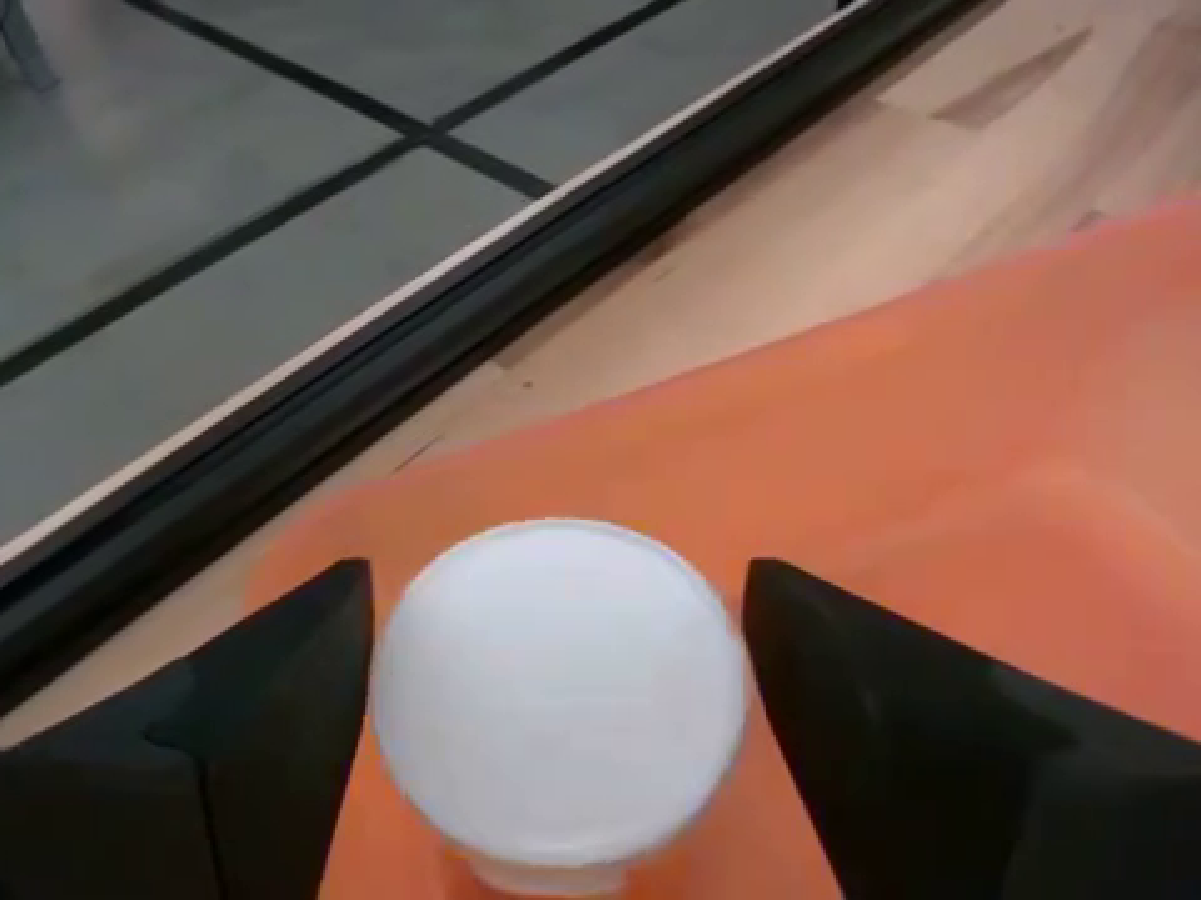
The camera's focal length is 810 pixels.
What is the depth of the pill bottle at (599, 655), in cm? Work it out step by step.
Actual span ≈ 4.3 cm
Endpoints: (426, 816), (694, 568)
Apparent span = √((694 − 426)² + (816 − 568)²) = 365 px
Depth = focal length × actual span / apparent span = 810 × 4.3 / 365 = 9.5 cm
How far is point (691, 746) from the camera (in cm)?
8.9
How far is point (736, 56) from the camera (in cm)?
221.9
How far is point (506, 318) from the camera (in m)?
0.241
